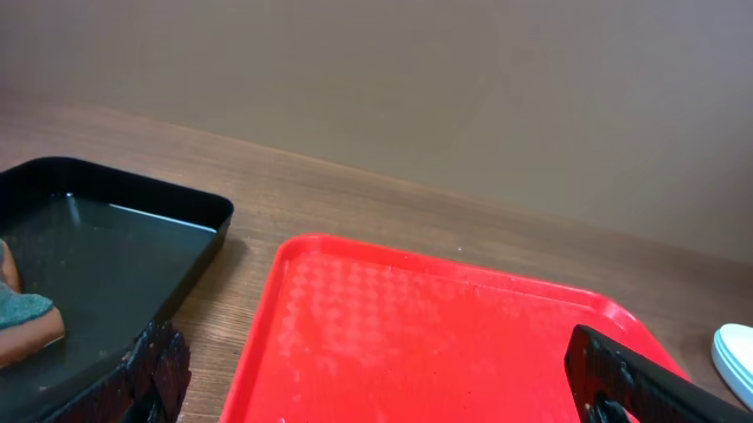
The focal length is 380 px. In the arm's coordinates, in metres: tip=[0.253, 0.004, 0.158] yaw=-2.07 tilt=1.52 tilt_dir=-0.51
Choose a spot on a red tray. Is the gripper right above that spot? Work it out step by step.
Red tray: pixel (401, 336)
Spot straight below the gripper: below the image
Offset right in the image: about 0.069 m
Offset up in the image: about 0.170 m
Image right, in the arm's axes = (cos(yaw), sin(yaw)) = (cos(-2.07), sin(-2.07)) = (-0.479, -0.878)
Image up, in the arm's axes = (-sin(yaw), cos(yaw)) = (0.878, -0.479)
Move = offset right * image right + offset up * image up = 0.069 * (-0.479, -0.878) + 0.170 * (0.878, -0.479) = (0.116, -0.142) m
New position = tip + move = (0.253, 0.004) + (0.116, -0.142) = (0.369, -0.138) m
Distance to move = sqrt(0.116^2 + (-0.142)^2) = 0.183 m
Lined up (within 0.02 m)? 0.183 >= 0.02, so no
